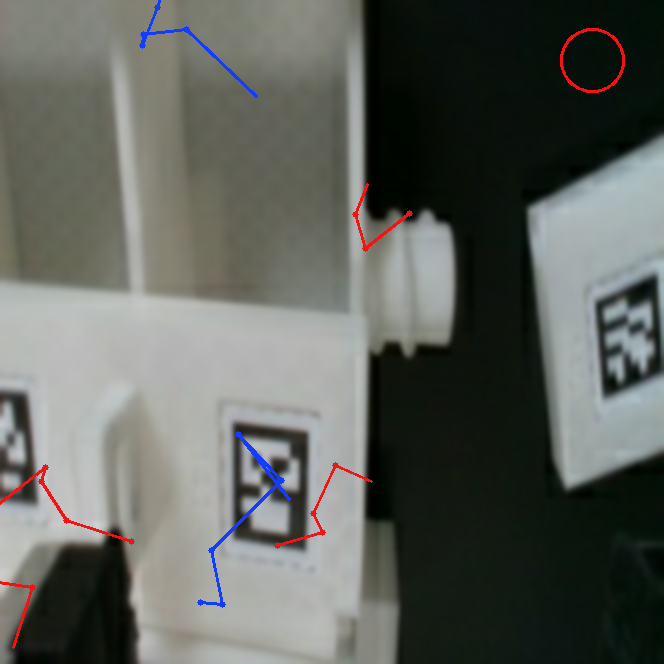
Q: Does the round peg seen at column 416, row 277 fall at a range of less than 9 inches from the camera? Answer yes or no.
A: Yes.
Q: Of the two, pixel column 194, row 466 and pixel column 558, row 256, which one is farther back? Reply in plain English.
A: Pixel column 558, row 256, I'd say.
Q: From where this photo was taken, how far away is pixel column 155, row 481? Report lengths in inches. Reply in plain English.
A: Estimated at 5.0 inches.
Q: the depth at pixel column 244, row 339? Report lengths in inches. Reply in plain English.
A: About 4.7 inches.
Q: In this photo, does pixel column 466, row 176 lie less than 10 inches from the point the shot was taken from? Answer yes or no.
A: Yes.
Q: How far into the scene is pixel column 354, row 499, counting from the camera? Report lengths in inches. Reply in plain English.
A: 4.8 inches from the camera.
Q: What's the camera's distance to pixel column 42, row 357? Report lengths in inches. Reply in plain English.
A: Pixel column 42, row 357 sits about 4.8 inches away.
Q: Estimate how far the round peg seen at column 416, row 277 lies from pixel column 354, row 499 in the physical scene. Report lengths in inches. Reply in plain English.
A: roughly 1.5 inches
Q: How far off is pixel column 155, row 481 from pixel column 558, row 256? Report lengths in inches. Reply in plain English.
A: Best guess: 5.1 inches.
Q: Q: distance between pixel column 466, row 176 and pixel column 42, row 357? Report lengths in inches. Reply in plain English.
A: Best guess: 5.2 inches.
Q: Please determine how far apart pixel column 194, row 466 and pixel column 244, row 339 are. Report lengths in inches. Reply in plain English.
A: roughly 1.0 inches
